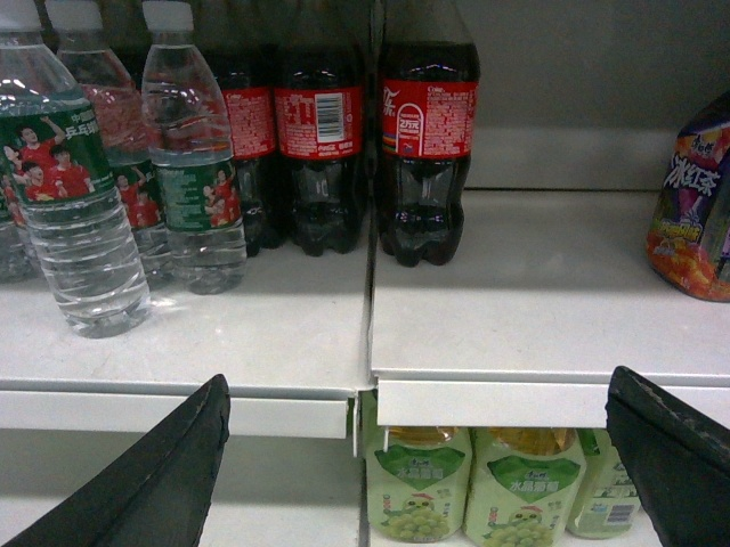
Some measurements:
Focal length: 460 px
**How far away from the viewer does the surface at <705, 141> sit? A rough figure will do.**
352 millimetres

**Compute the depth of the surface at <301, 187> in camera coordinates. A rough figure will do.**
422 millimetres

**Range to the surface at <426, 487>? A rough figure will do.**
414 millimetres

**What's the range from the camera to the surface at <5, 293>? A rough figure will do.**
391 millimetres

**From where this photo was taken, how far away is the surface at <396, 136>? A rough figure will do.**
373 millimetres

